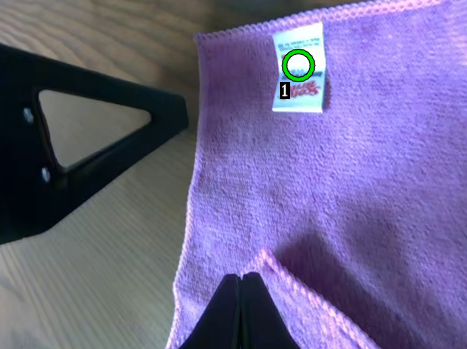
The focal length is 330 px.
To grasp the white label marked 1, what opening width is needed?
I'd put it at 21 millimetres.
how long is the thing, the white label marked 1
around 35 millimetres
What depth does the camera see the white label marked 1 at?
Looks like 138 millimetres.
